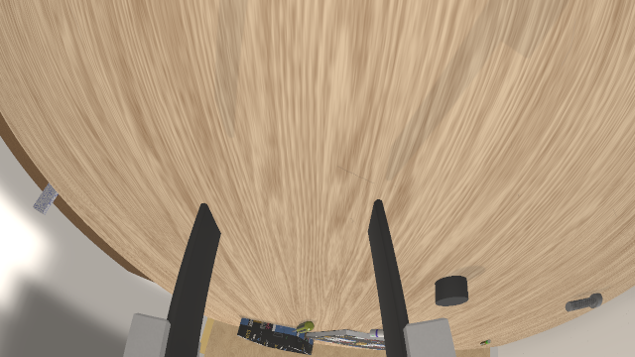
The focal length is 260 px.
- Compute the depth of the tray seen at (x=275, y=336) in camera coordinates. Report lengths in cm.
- Roughly 48.4 cm.
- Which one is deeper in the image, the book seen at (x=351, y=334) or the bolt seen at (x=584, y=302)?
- I think the book.
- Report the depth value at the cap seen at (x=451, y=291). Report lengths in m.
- Its depth is about 0.177 m.
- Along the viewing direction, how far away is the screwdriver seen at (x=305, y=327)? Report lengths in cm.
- Looks like 38.8 cm.
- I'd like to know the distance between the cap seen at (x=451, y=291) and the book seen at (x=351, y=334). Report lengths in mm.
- Roughly 313 mm.
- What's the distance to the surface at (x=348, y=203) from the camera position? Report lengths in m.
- Looks like 0.133 m.
